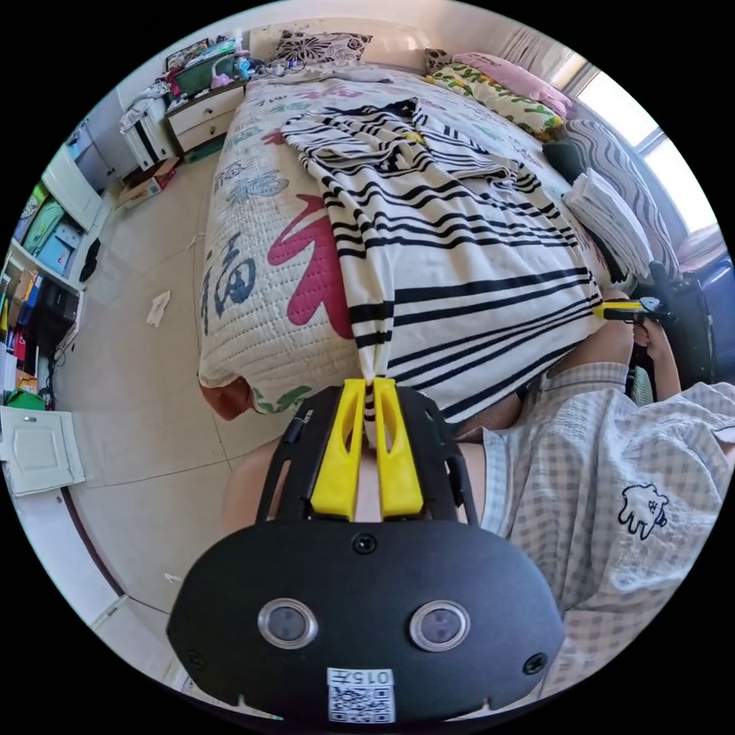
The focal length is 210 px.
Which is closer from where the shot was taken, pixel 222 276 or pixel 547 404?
pixel 222 276

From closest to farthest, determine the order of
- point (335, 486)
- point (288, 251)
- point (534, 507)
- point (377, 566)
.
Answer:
point (377, 566)
point (335, 486)
point (288, 251)
point (534, 507)

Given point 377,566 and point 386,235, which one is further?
point 386,235

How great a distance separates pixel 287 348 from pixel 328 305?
4.8 cm

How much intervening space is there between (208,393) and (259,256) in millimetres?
223

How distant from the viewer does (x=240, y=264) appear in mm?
157

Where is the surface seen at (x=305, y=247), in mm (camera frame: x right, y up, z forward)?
(-56, 108, 160)

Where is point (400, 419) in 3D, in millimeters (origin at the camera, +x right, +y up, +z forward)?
(13, -20, 92)

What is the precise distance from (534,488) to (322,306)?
34.9cm

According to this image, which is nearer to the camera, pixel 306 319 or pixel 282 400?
pixel 306 319

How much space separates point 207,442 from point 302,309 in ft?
2.249

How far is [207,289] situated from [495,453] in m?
0.429

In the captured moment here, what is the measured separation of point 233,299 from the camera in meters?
0.155

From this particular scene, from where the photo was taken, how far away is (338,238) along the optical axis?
0.519 ft

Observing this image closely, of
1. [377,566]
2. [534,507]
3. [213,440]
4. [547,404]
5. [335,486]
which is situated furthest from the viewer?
[213,440]

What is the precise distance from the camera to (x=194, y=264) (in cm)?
61.2

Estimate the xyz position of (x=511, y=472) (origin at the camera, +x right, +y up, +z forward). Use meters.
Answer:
(0.209, -0.145, 0.260)

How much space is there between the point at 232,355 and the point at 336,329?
0.321ft

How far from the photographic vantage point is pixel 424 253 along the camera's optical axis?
0.170 metres

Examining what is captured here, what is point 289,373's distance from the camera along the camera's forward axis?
0.603ft

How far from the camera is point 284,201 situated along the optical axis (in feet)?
0.565

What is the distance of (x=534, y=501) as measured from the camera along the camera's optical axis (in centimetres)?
21.4

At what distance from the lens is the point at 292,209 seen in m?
0.171
